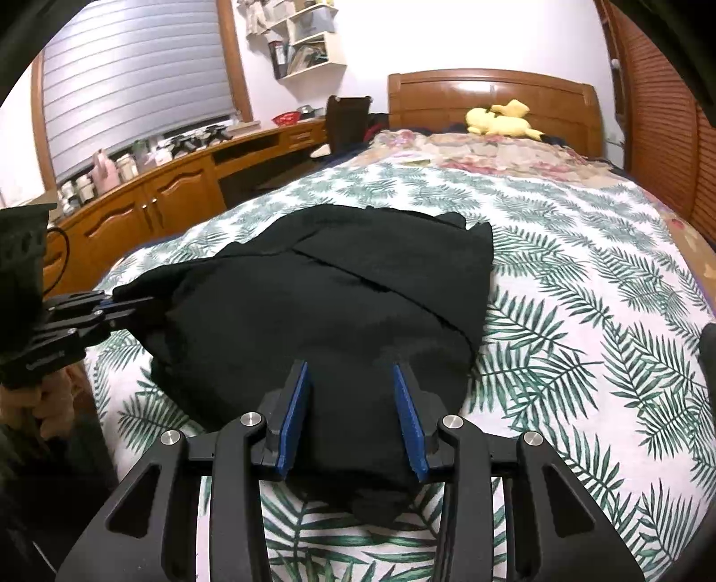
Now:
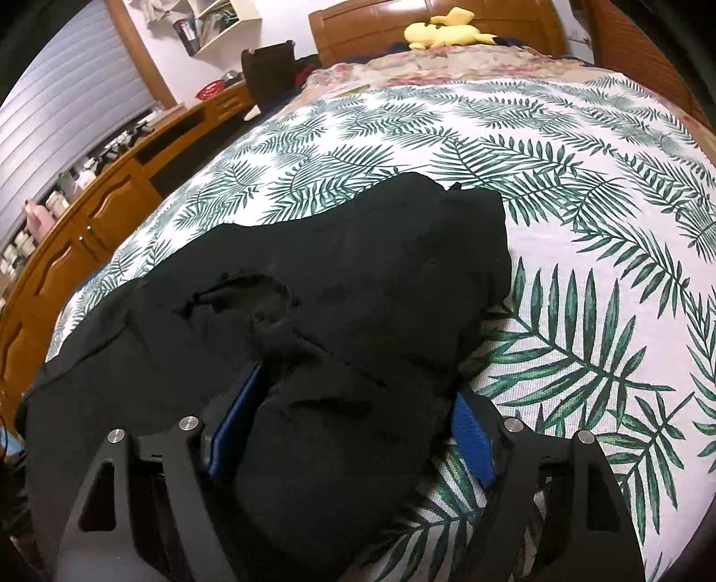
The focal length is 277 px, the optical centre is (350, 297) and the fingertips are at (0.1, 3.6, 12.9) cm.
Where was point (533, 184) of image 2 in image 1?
[525, 258]
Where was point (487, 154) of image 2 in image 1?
[504, 237]
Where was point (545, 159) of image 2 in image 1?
[539, 245]
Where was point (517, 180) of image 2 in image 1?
[516, 255]
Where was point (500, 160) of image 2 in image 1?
[511, 242]
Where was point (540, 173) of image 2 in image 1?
[532, 253]
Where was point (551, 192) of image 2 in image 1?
[534, 263]
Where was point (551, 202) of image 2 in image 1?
[532, 268]
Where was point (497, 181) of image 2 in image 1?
[505, 254]
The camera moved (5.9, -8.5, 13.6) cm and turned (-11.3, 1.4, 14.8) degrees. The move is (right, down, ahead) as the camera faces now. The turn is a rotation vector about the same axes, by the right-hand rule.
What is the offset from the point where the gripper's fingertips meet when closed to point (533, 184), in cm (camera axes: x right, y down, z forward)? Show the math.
In image 1: (525, 258)
Lens distortion: too large to triangulate
Depth by eye ≈ 17.6 cm
Right of the camera ≈ 15.0 cm
Down from the camera ≈ -9.2 cm
From the fingertips = (right, down, depth) - fingertips = (15.0, -9.2, 17.6) - (0.1, 3.6, 12.9) = (14.9, -12.8, 4.7) cm
Would the fingertips close on that exact spot? no
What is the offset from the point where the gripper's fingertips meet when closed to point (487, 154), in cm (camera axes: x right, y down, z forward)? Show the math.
In image 1: (504, 237)
Lens distortion: too large to triangulate
Depth by eye ≈ 22.7 cm
Right of the camera ≈ 13.8 cm
Down from the camera ≈ -14.4 cm
From the fingertips = (right, down, depth) - fingertips = (13.8, -14.4, 22.7) - (0.1, 3.6, 12.9) = (13.7, -18.0, 9.8) cm
Would the fingertips close on that exact spot? no
